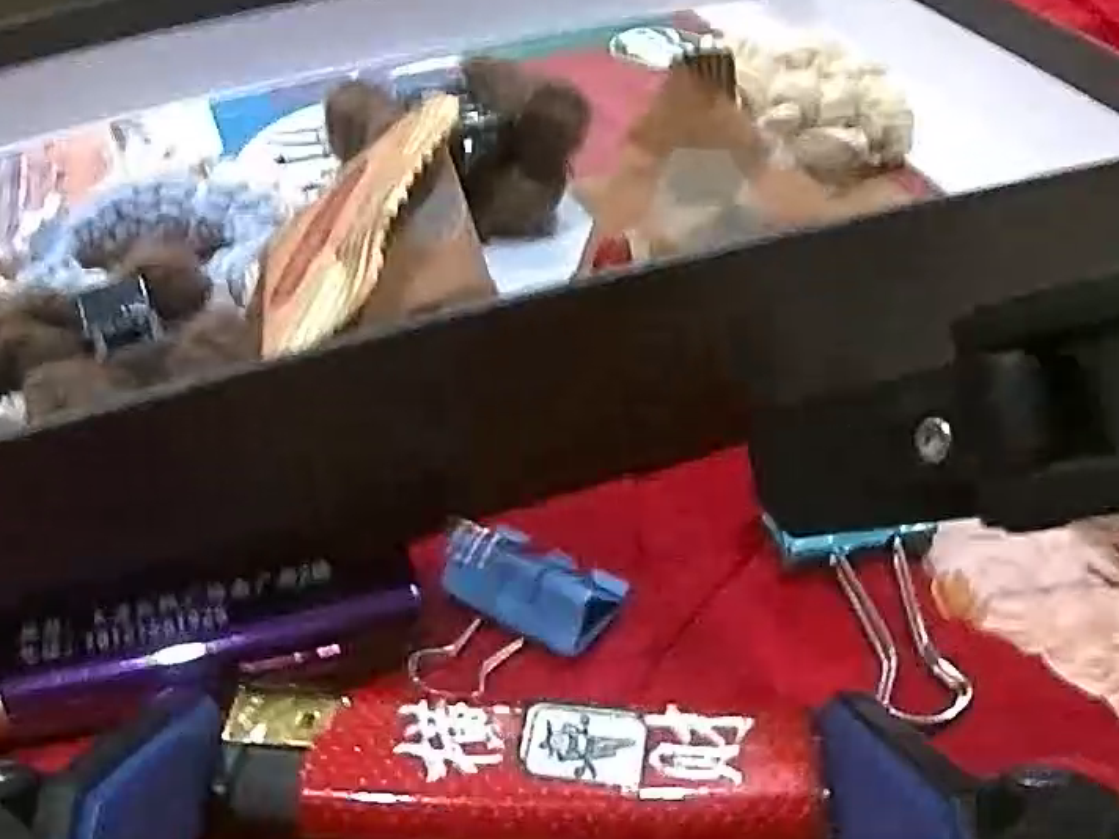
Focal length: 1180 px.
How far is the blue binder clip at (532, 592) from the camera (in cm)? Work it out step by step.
Actual span ~ 3.0 cm
Edge pixels: (442, 551), (608, 627)
Span in the image = sqrt((608 - 442)**2 + (627 - 551)**2) = 183 px
Depth = focal length * actual span / span in the image = 1180 * 3.0 / 183 = 19.3 cm
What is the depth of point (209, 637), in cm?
17.2
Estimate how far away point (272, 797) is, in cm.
14.5
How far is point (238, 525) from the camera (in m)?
0.18
